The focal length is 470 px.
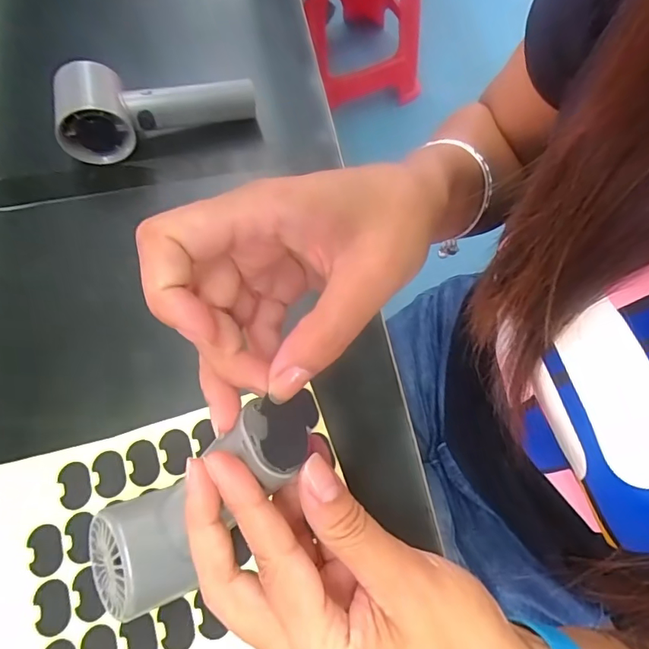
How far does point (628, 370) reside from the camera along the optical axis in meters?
0.20

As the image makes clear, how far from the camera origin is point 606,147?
0.582 feet

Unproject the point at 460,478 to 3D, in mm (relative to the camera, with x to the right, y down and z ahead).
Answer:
(116, 131, 403)

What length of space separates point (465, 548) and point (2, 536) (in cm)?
32.7

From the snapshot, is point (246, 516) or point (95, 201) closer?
point (246, 516)

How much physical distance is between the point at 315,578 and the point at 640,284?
17.1cm

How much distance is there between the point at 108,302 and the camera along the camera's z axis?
349 mm

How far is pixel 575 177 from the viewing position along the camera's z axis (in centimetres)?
19.0

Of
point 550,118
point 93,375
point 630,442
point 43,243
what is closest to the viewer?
point 630,442

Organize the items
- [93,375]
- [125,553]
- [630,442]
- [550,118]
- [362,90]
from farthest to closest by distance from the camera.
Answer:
[362,90] → [93,375] → [550,118] → [125,553] → [630,442]

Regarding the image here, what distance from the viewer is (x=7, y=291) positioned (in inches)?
13.57

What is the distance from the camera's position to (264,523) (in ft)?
0.53

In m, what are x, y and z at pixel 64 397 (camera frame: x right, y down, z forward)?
(-0.179, 0.051, 0.327)

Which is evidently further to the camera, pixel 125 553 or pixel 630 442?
pixel 125 553

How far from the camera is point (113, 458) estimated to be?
1.021ft

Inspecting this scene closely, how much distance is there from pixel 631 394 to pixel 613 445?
2.4 centimetres

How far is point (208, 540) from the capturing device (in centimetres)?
17.7

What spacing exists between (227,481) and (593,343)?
16.8cm

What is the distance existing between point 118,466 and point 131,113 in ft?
0.90

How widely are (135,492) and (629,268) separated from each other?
11.76 inches

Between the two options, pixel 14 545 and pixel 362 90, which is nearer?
pixel 14 545

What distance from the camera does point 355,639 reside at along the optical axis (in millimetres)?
152

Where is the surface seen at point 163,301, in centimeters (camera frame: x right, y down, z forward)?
(-5.2, -0.7, 15.3)
